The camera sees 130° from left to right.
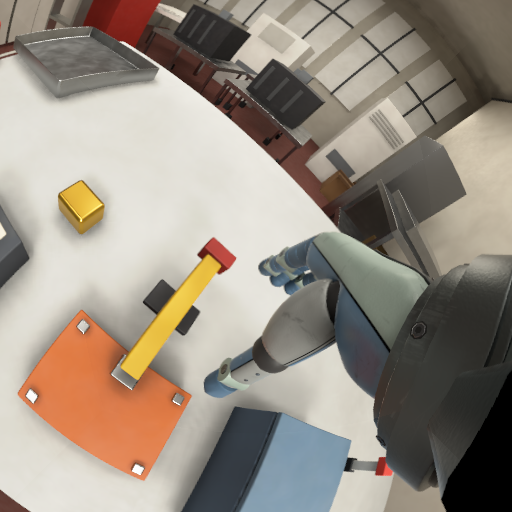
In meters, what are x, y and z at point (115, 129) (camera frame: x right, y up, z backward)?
(-0.273, 0.246, -0.331)

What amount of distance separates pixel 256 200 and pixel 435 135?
5.357 metres

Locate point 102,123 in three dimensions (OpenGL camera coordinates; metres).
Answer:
(-0.299, 0.258, -0.315)

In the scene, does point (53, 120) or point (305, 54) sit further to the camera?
point (305, 54)

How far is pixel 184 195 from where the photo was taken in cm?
37.5

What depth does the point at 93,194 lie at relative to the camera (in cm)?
23.0

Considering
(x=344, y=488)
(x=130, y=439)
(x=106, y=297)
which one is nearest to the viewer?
(x=130, y=439)

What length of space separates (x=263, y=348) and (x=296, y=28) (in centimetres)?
555.4

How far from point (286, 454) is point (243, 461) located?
46mm

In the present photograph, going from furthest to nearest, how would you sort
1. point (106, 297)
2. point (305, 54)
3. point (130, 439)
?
point (305, 54), point (106, 297), point (130, 439)

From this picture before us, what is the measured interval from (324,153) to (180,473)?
3631 mm

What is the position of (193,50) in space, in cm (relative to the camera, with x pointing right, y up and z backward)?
(-64.1, 210.6, -156.9)

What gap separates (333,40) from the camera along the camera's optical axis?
2.851 meters

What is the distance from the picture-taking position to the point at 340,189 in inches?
119.10

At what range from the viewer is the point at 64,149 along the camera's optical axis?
24.7 centimetres

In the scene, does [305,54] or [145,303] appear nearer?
[145,303]

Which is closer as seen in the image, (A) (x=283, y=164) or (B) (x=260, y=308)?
(B) (x=260, y=308)

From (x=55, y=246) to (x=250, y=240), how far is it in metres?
0.331

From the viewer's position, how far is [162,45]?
8.559ft

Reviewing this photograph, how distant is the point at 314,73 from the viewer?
11.594 feet

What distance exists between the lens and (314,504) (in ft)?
0.485

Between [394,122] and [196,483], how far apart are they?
3693 millimetres

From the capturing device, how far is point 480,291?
2.6 cm
